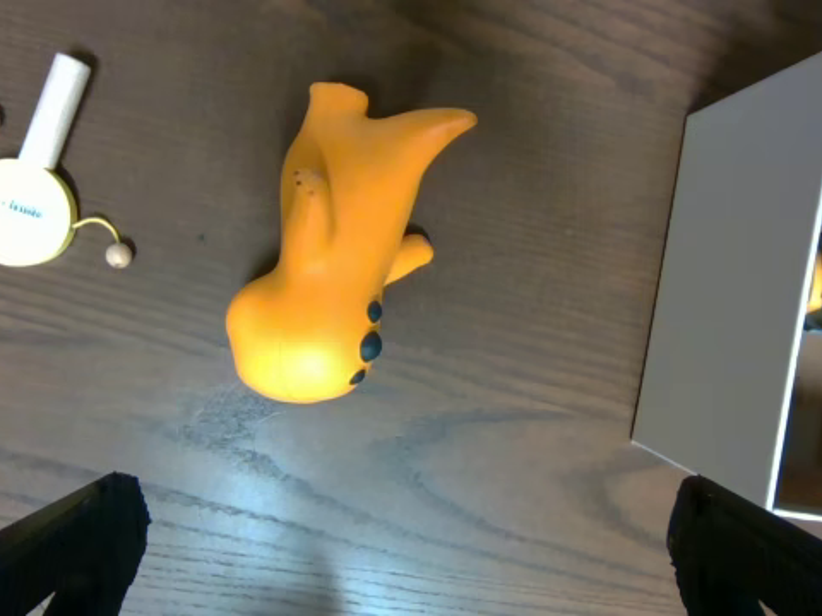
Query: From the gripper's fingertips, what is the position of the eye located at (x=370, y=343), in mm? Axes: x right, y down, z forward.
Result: (-11, -19, 140)
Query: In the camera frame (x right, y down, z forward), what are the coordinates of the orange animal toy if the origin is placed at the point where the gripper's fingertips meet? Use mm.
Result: (-37, -33, 131)
